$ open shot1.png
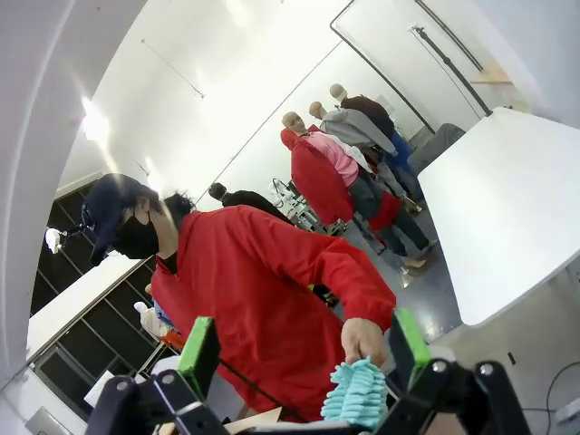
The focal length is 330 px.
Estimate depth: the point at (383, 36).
10.4 feet
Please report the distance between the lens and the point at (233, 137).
16.5 feet
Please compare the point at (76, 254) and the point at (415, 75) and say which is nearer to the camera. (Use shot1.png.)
the point at (415, 75)
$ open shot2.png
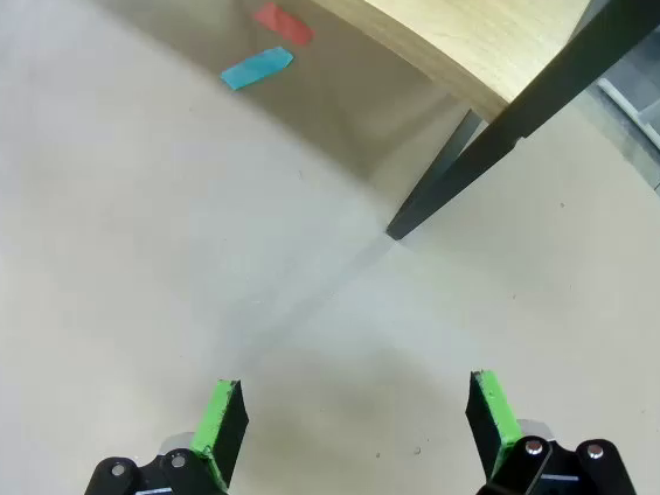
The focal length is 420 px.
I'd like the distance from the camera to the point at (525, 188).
0.9 feet
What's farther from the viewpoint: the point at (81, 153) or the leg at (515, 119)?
the point at (81, 153)
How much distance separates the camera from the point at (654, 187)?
4.2 feet
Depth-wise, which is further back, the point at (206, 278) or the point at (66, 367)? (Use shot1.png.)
the point at (66, 367)
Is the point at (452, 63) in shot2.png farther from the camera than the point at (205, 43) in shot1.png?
no
